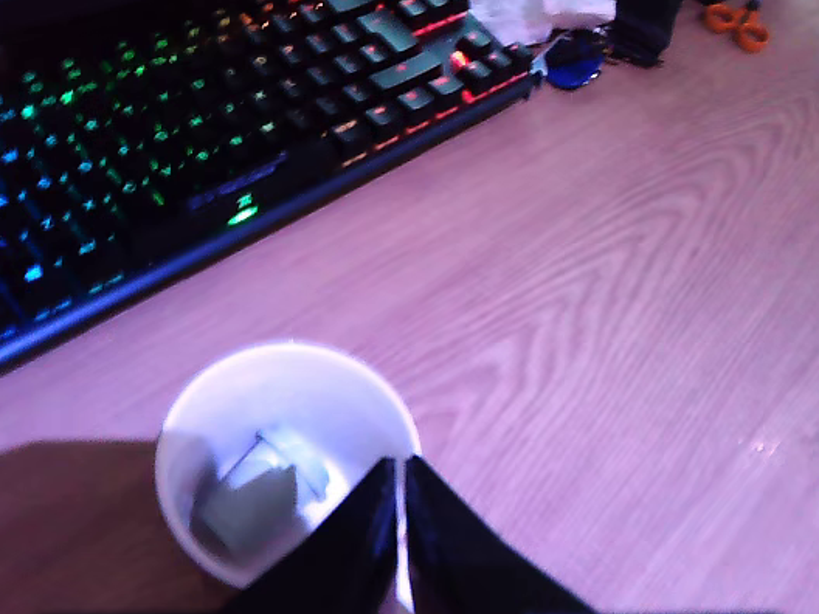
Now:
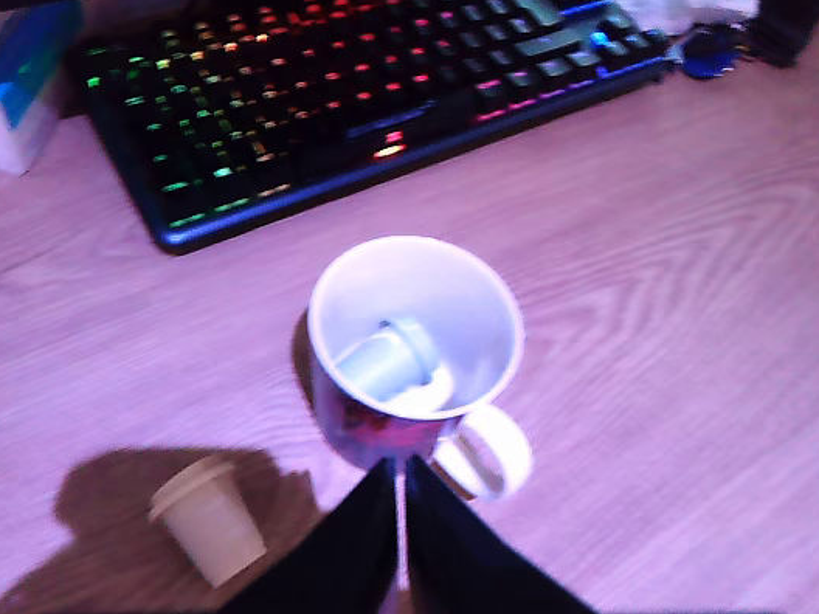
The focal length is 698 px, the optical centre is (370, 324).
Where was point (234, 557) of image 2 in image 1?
out of view
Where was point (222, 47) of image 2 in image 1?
[19, 114]
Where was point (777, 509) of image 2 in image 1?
[715, 567]
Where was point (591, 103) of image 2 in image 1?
[460, 130]
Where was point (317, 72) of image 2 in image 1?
[142, 133]
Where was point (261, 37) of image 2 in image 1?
[67, 98]
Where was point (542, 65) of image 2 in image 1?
[402, 98]
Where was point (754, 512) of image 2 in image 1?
[693, 576]
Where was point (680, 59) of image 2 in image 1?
[545, 71]
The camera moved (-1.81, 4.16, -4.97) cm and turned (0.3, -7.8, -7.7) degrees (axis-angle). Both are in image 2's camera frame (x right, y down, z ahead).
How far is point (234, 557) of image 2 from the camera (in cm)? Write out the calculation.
Match in image 1: out of view, so can't triangulate
Estimated depth ≈ 27.2 cm
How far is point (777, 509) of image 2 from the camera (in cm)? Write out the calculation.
Match in image 1: (715, 567)
Lens distortion: small
Corrected for the turn = (715, 567) rotated by (-0.3, 7.8, 7.7) degrees = (803, 645)
Shift in y = 645 − 509 = 136 px
Pixels from centre = 645 − 324 = 321 px
Depth = (focal length × move down − pixels from centre × move ahead) ÷ shift = (698 × 4.16 − 321 × (-4.97)) ÷ 136 = (2903.68 − (-1595.37)) ÷ 136 = 4499.05 ÷ 136 = 33.1 cm
